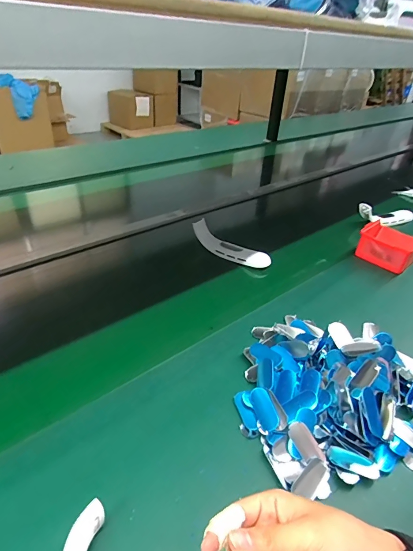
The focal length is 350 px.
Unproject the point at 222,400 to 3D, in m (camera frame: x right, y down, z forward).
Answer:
(0.023, 0.176, 0.498)

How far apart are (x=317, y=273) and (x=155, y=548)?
0.58 m

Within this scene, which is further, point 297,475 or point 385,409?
point 385,409

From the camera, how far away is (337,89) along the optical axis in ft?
8.16

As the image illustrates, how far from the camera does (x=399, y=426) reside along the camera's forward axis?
0.45 m

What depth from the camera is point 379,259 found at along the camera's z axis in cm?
79.2

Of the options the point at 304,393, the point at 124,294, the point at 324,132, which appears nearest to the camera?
the point at 304,393

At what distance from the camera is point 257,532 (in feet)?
0.81

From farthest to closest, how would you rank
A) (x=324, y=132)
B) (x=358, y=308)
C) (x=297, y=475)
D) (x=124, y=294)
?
(x=324, y=132), (x=124, y=294), (x=358, y=308), (x=297, y=475)

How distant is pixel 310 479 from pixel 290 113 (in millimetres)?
2538

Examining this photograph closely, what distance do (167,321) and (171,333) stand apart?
27 mm

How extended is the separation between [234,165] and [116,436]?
2474mm

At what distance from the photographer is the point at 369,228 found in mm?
806

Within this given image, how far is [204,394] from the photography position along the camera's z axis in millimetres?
512

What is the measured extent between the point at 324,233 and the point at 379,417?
609 mm

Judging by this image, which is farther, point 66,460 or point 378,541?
point 66,460

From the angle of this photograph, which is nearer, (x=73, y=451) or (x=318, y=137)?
(x=73, y=451)

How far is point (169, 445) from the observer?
1.457ft

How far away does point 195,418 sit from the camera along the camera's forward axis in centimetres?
47.7

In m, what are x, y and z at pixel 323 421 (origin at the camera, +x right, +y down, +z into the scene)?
(0.149, 0.186, 0.446)

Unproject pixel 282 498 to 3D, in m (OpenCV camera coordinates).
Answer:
(0.061, 0.180, 0.285)

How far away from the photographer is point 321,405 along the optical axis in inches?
17.31

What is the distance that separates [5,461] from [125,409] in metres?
0.15
